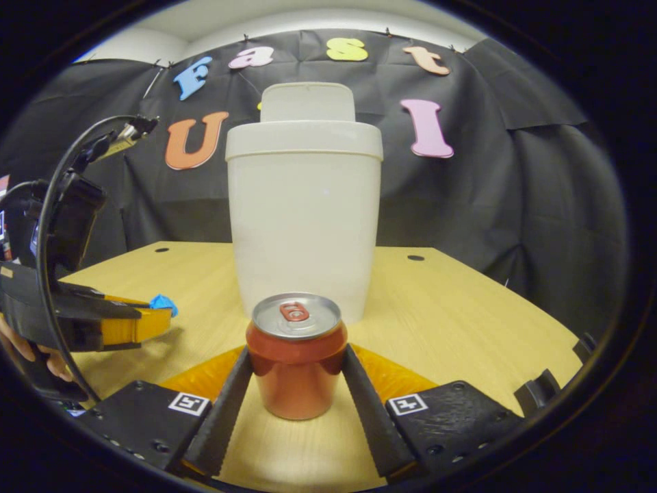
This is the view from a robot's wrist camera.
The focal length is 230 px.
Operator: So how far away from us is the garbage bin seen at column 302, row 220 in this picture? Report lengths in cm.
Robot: Maybe 25.0 cm.
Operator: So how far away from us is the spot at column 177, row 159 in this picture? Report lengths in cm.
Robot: Maybe 70.0 cm.
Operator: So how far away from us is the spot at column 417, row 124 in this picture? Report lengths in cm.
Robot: Maybe 63.3 cm.
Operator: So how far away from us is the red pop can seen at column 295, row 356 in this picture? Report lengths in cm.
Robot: Maybe 9.4 cm.
